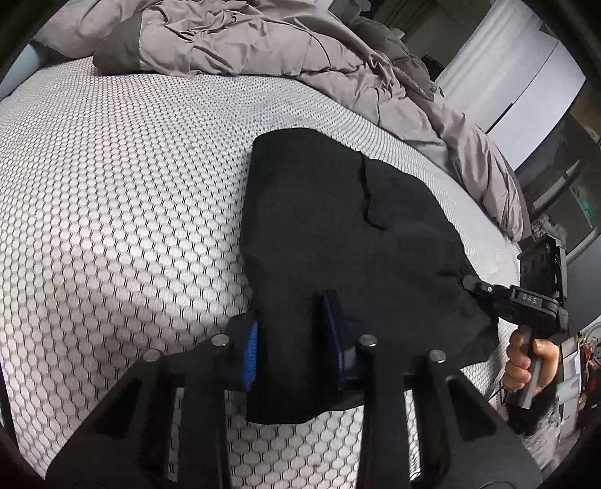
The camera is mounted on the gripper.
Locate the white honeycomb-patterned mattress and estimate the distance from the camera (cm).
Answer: (112, 206), 12.6 cm
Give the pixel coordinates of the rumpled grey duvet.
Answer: (262, 49)
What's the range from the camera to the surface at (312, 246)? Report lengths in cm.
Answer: about 14.9 cm
